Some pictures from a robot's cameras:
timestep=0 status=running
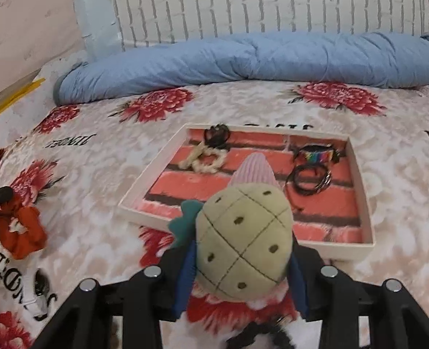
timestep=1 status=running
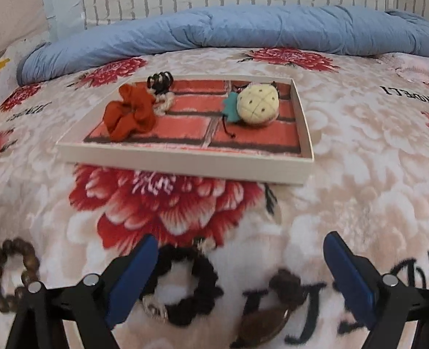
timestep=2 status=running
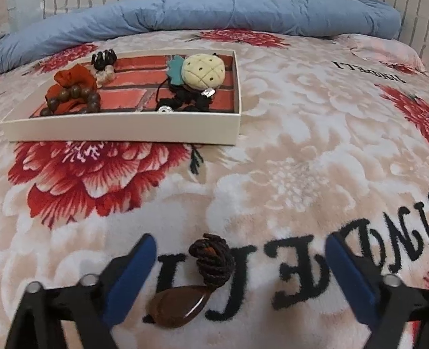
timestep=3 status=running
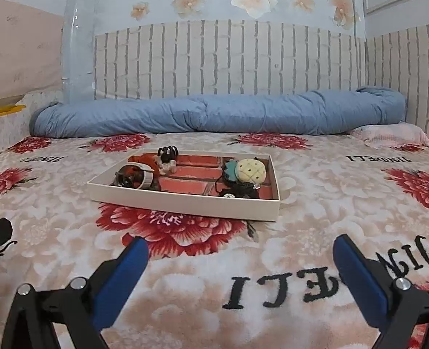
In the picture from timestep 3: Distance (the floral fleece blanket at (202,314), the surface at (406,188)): 0.494 m
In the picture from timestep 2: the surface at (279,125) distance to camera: 0.239 m
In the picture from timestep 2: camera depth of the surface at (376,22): 0.552 m
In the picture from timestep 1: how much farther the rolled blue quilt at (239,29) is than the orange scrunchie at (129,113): 0.348 m
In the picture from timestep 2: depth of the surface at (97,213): 0.159 m
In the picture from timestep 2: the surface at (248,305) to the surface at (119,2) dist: 0.951 m
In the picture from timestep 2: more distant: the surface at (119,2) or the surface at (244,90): the surface at (119,2)
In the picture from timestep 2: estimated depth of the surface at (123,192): 0.176 m
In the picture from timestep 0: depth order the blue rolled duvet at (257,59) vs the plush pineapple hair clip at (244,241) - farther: the blue rolled duvet
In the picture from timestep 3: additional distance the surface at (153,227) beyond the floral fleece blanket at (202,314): 0.138 m
